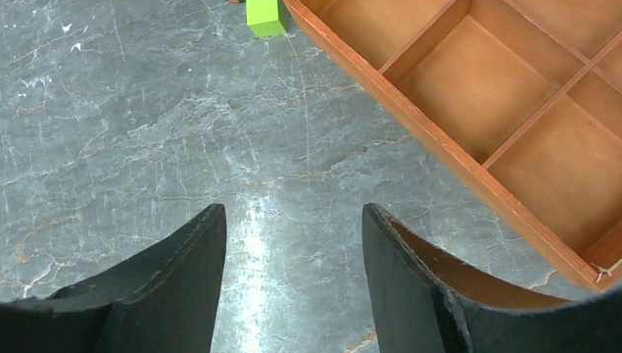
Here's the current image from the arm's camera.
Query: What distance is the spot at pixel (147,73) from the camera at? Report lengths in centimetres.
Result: 36.1 centimetres
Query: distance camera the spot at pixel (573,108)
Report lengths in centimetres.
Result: 28.0 centimetres
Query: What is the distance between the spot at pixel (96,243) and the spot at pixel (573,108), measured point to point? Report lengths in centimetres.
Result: 37.7 centimetres
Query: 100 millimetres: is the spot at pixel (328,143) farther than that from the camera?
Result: yes
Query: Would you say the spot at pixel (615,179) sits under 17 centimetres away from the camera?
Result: no
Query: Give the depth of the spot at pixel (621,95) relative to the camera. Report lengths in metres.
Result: 0.235 metres
